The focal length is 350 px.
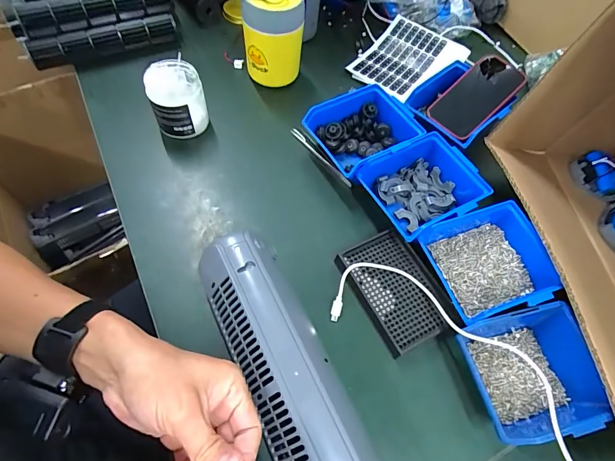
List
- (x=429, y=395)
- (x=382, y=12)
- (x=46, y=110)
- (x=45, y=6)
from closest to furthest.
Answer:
(x=429, y=395)
(x=45, y=6)
(x=382, y=12)
(x=46, y=110)

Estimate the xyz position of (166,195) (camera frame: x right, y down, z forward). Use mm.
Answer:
(-194, -48, 487)

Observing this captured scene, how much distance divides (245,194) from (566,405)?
1.538 feet

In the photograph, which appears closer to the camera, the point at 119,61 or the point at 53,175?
the point at 119,61

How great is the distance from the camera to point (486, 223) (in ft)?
1.53

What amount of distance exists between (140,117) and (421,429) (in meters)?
0.59

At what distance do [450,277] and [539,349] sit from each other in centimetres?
12.5

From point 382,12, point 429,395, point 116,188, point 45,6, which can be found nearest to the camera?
point 429,395

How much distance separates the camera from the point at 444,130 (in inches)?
20.68

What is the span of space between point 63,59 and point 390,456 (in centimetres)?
72.9

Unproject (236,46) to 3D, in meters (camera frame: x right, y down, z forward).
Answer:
(-0.133, -0.343, 0.661)

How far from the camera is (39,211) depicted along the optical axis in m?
1.06

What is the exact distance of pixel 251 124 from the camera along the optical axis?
1.913ft

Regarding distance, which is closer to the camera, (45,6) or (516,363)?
(516,363)

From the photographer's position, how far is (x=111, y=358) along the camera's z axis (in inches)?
10.66

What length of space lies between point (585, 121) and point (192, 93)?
548mm

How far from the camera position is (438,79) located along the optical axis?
568 mm

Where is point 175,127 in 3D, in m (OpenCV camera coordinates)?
(-0.191, -0.149, 0.514)

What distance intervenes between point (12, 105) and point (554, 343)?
119.0 cm

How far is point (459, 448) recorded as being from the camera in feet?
1.18

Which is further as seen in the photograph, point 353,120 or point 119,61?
point 119,61

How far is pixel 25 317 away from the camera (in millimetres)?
302

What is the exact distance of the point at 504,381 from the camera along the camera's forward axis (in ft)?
1.26
